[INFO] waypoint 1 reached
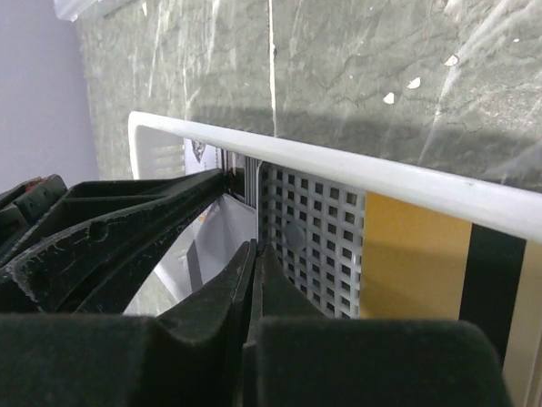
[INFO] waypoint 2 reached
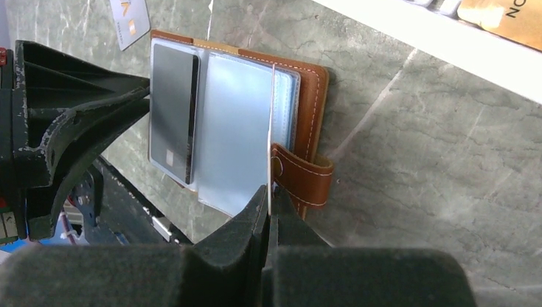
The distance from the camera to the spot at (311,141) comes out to 151 millimeters.
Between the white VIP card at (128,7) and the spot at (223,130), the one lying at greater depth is the white VIP card at (128,7).
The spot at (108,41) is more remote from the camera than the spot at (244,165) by 114 millimeters.
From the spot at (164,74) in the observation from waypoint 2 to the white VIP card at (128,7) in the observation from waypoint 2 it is 88 millimeters.
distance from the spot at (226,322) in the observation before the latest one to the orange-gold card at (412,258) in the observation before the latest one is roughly 63 millimeters
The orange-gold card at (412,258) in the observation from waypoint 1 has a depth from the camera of 113 millimeters.
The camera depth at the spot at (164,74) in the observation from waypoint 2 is 215 millimeters.
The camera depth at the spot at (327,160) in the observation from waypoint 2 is 152 millimeters.
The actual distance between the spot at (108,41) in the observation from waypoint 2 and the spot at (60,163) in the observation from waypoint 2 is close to 155 millimeters.
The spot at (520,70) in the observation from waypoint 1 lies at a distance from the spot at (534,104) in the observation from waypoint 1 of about 9 millimeters.
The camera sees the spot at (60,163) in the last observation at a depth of 186 millimeters.
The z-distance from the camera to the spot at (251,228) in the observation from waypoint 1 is 196 millimeters.
